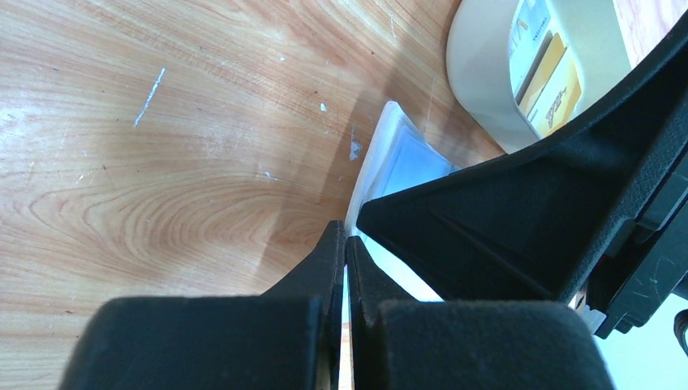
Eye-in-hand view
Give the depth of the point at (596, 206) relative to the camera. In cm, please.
9.6cm

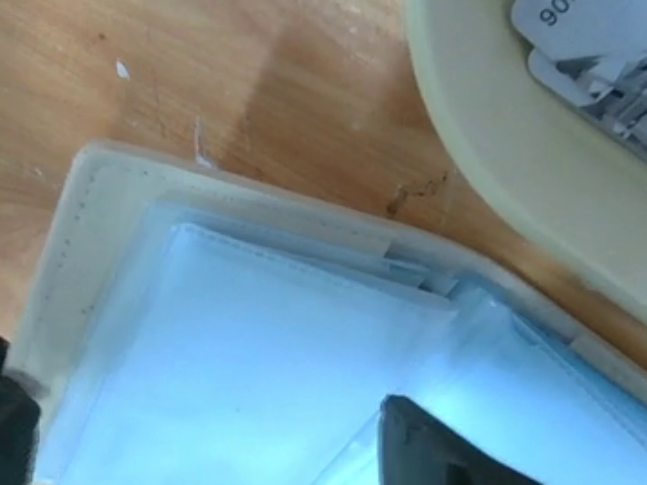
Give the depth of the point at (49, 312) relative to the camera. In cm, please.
13.9cm

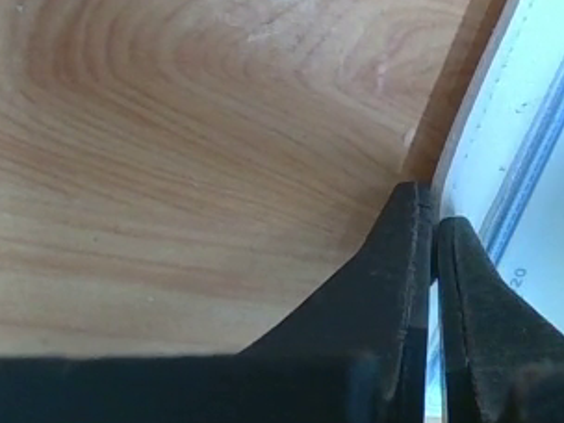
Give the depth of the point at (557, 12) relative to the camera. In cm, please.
14.0cm

